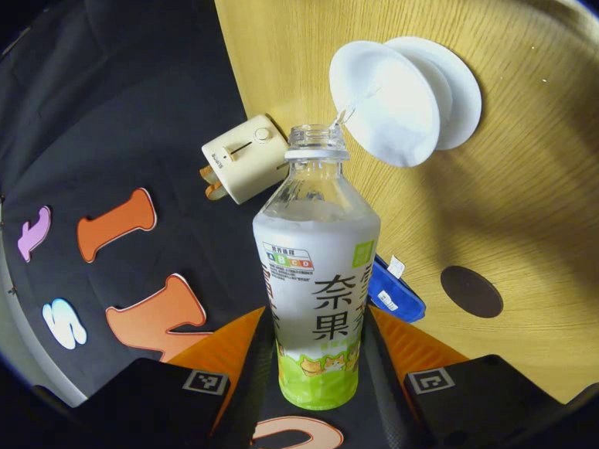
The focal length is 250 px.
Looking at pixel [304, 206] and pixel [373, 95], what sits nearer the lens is pixel [304, 206].
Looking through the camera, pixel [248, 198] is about 667 mm away.
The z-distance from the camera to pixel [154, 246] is 615 mm.
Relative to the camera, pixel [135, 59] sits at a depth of 566 mm.
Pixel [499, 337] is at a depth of 266 mm.
